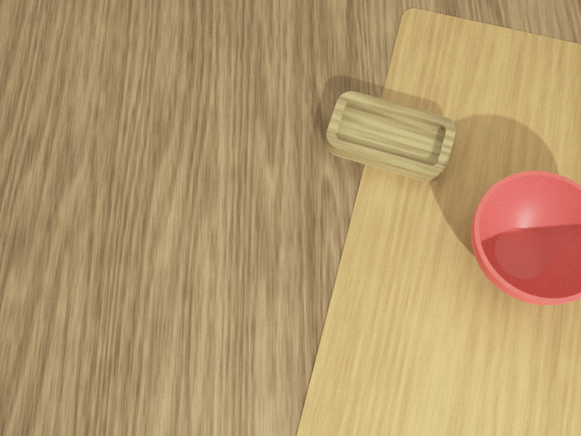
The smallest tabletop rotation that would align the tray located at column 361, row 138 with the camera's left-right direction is 18°.
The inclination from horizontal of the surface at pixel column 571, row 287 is 63°.
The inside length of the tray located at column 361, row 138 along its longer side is 9.6 centimetres.
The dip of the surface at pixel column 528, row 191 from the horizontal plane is 65°.
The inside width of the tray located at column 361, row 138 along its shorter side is 4.4 centimetres.
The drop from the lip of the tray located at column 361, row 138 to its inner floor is 0.8 centimetres.
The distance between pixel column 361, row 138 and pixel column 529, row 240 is 17.6 centimetres.
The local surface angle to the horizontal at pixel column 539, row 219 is 44°.
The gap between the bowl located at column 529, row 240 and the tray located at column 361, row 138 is 4.9 centimetres.
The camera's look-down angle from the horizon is 70°.
